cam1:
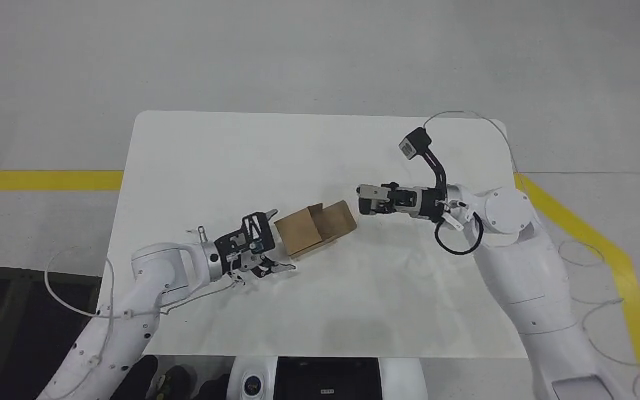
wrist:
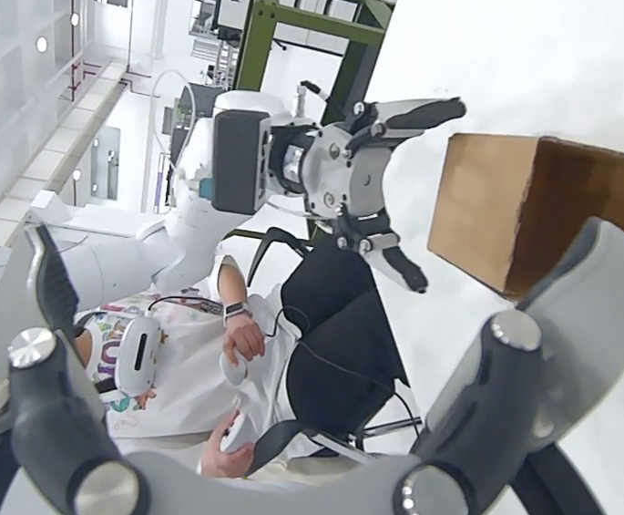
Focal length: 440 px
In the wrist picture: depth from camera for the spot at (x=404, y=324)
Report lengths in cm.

~50.6 cm

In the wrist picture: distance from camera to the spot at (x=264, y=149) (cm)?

~28.6 cm

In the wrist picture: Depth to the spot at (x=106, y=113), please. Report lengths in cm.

~570.3 cm

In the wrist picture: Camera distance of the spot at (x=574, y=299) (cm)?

~8.6 cm

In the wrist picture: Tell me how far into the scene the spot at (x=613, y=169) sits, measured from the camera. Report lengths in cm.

~20.9 cm

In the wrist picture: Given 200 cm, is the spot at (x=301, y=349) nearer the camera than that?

Yes

